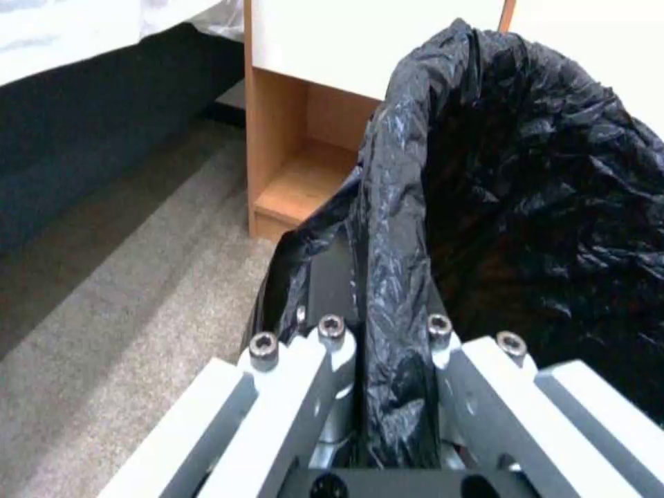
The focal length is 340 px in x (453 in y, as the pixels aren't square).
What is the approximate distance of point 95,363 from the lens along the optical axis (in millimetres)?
519

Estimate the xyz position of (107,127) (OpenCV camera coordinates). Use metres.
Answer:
(-0.300, -0.122, 0.449)

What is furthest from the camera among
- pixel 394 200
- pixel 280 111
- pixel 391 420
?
pixel 280 111

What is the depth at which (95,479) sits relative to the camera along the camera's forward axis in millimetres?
421

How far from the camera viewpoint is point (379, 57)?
0.513m

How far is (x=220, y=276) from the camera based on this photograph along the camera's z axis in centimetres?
65.9

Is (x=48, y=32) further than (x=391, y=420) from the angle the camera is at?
Yes

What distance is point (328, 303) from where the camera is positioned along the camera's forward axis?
0.335 ft

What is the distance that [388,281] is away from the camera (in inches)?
3.74

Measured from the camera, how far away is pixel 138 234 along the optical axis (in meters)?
0.712

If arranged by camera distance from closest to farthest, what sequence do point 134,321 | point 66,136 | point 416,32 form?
point 66,136 → point 416,32 → point 134,321

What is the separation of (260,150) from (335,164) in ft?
0.739

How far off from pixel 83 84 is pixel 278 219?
379 millimetres

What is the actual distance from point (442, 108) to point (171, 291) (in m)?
0.591

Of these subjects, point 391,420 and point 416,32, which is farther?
point 416,32

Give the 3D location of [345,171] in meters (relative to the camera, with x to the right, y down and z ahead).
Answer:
(0.035, -0.142, 0.826)

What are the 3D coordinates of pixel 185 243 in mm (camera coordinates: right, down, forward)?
(-307, -9, 708)

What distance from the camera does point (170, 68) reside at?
1.735 feet

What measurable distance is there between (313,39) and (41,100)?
0.356 m

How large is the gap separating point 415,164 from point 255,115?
1.848 ft

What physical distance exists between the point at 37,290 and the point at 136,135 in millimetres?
310

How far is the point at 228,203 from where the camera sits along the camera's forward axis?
808 millimetres

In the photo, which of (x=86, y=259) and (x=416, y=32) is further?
(x=86, y=259)
